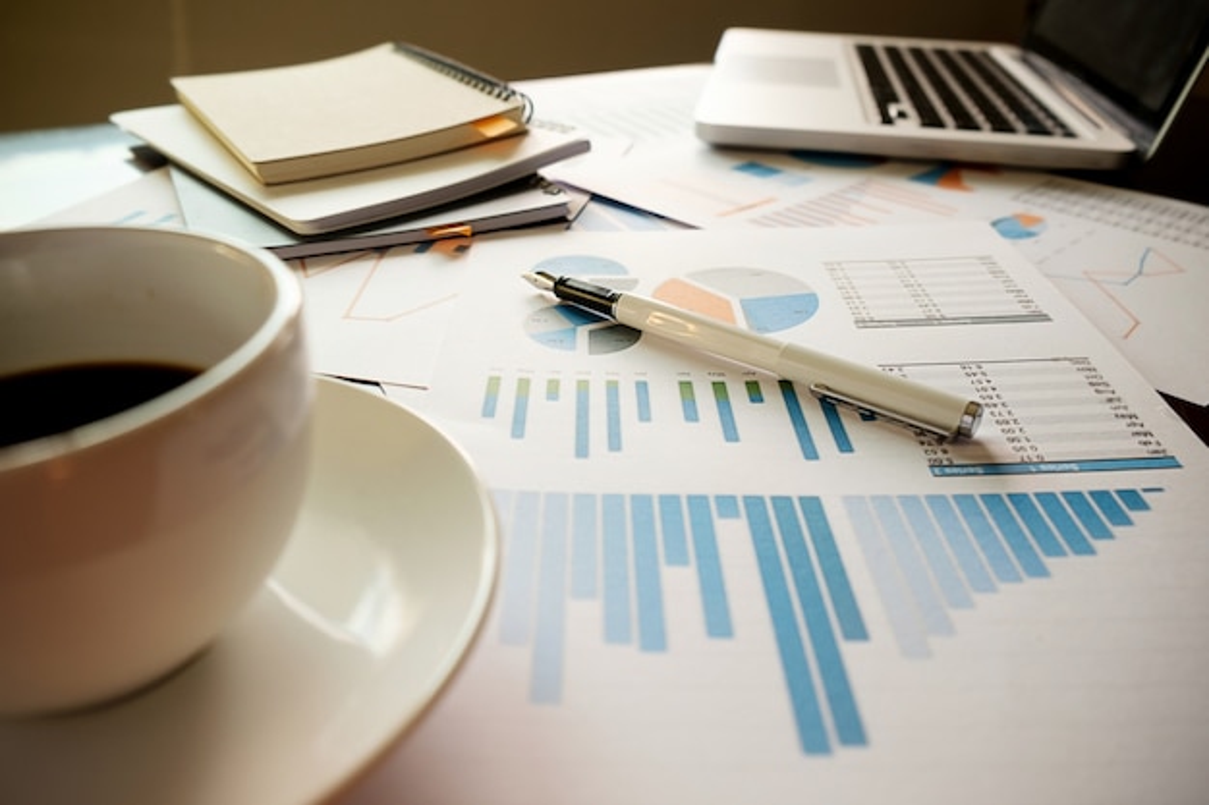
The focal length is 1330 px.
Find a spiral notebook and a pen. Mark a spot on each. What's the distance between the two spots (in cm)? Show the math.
Spiral notebook: pixel (350, 112), depth ~ 55.8 cm
Pen: pixel (777, 360), depth ~ 41.9 cm
Offset in the image plane ~ 19.5 cm
Depth offset = 55.8 - 41.9 = 13.9 cm
Total distance = sqrt(offset in the image plane**2 + depth offset**2) = sqrt(19.5**2 + 13.9**2) = 23.9 cm
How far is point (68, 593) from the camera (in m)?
0.272
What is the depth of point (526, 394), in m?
0.413
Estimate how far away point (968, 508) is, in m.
0.371
